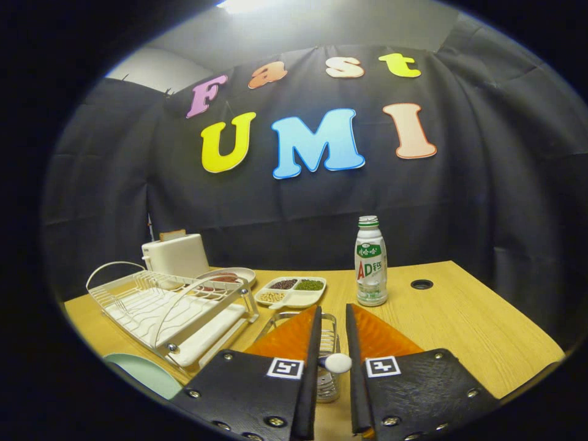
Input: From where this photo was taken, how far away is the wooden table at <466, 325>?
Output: 179 millimeters
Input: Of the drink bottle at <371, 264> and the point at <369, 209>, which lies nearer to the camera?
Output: the drink bottle at <371, 264>
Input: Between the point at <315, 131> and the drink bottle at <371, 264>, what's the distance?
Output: 612 millimeters
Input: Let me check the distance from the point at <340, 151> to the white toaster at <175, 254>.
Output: 677 millimeters
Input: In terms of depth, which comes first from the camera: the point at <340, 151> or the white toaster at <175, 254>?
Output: the white toaster at <175, 254>
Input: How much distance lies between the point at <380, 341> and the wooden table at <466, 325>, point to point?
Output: 264 millimeters
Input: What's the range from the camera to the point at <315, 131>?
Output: 701 millimeters
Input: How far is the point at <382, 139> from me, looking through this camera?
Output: 630 millimeters
